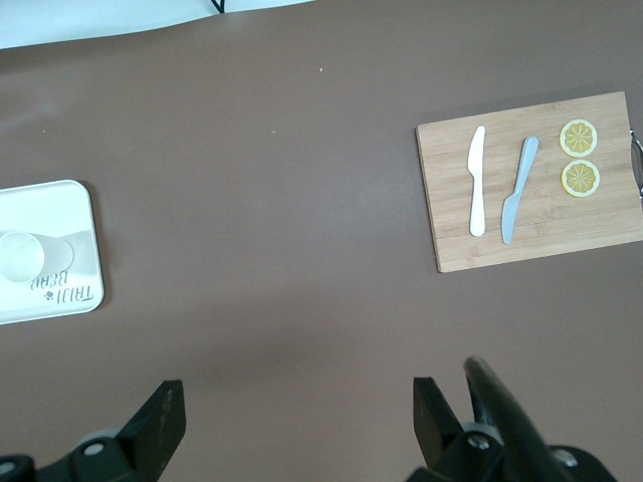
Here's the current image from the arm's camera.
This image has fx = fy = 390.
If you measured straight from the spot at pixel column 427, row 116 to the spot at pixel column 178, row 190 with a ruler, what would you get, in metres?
0.425
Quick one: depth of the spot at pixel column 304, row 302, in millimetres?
637
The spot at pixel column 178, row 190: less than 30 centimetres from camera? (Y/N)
N
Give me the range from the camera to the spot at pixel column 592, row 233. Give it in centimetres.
61.4
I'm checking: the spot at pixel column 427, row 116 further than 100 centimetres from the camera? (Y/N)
N
